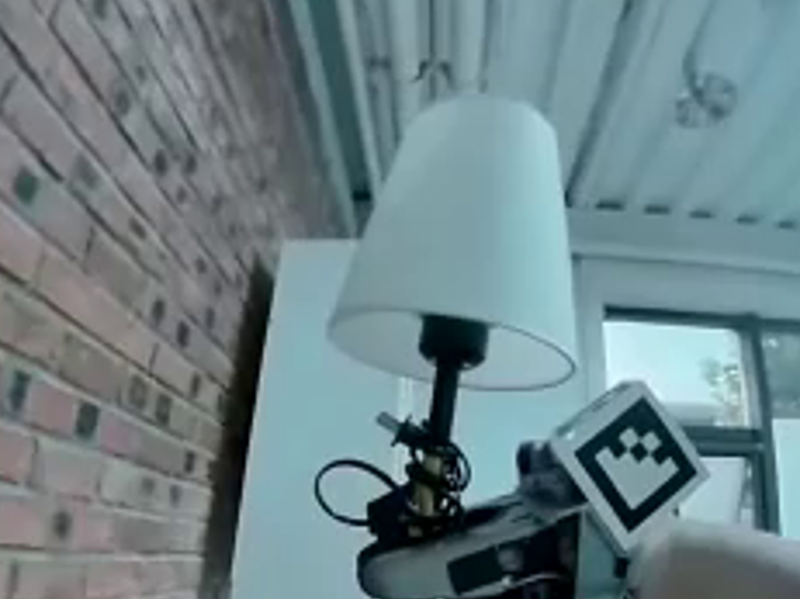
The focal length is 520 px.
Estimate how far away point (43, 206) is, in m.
0.457
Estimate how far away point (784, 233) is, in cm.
217.9
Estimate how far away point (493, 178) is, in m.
0.288
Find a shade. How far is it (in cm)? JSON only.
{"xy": [462, 237], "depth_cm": 27.7}
